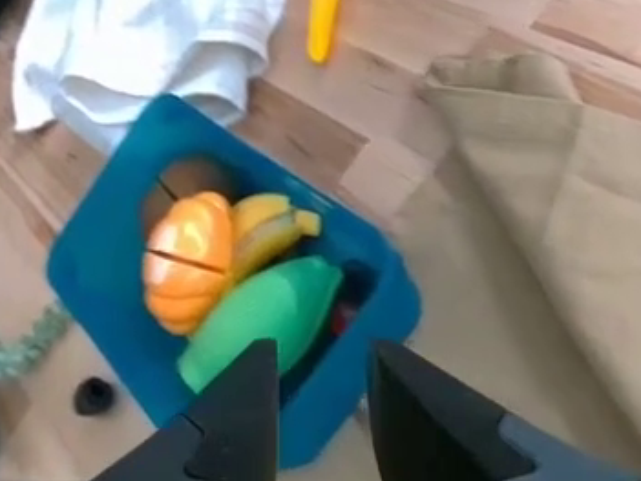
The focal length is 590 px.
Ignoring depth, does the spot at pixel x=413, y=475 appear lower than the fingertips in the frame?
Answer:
yes
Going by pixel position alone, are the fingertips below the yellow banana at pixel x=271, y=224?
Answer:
yes
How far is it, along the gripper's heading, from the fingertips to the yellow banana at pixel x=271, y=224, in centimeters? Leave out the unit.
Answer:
19.7
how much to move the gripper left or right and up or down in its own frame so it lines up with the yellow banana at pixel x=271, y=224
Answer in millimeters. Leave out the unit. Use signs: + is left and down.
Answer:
(12, 34)
